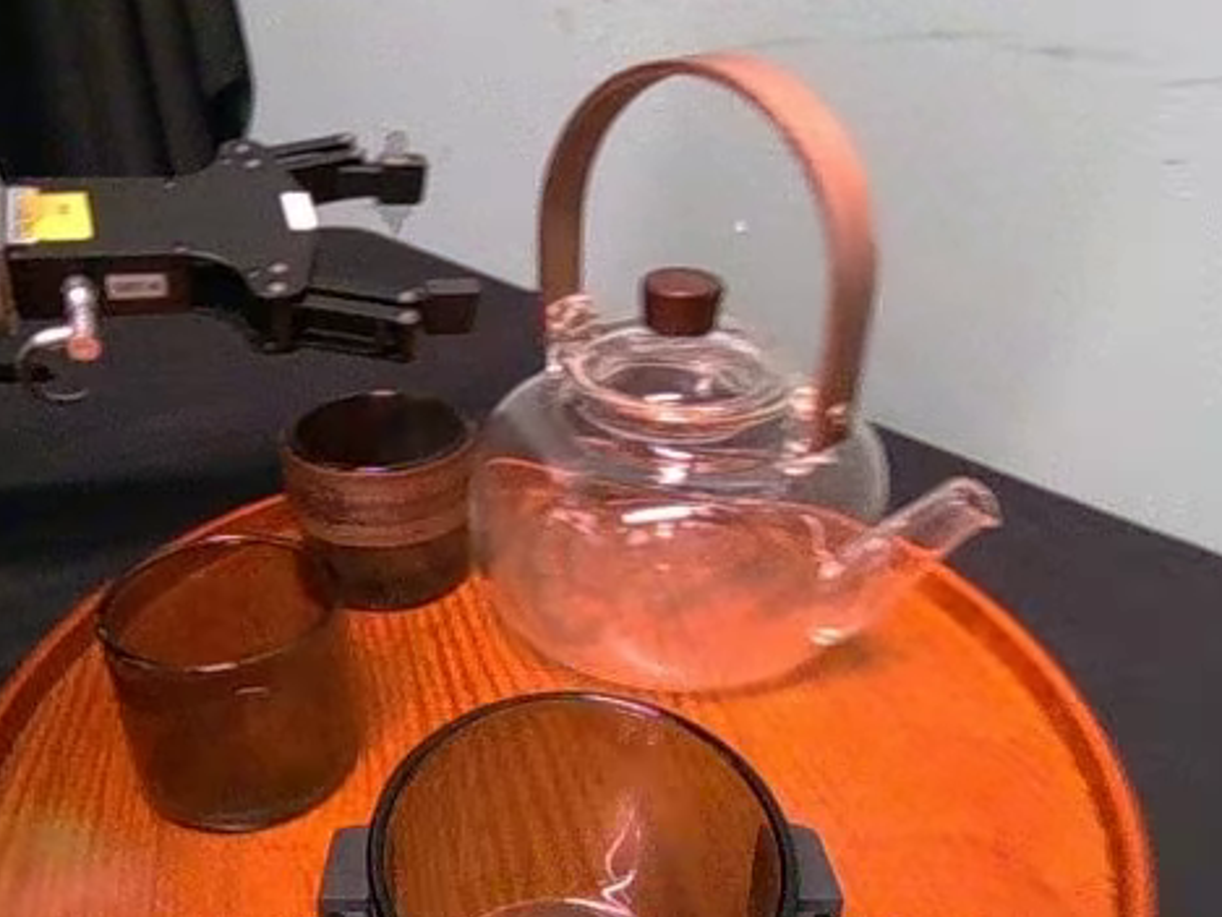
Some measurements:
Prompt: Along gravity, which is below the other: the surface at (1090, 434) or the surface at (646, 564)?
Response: surface at (1090, 434)

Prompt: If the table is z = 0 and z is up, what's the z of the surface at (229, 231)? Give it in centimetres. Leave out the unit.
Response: 13.4

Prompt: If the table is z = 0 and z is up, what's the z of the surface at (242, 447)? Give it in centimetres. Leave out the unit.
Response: 0.0

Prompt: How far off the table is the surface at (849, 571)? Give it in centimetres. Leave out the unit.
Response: 5.3

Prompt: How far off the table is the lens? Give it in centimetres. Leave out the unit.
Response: 22.3

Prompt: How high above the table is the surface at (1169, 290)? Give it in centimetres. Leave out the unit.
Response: 9.4

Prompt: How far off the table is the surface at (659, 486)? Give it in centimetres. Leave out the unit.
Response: 7.5

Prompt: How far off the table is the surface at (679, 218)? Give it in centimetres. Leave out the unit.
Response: 7.3

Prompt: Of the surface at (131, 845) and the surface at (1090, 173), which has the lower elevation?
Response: surface at (131, 845)

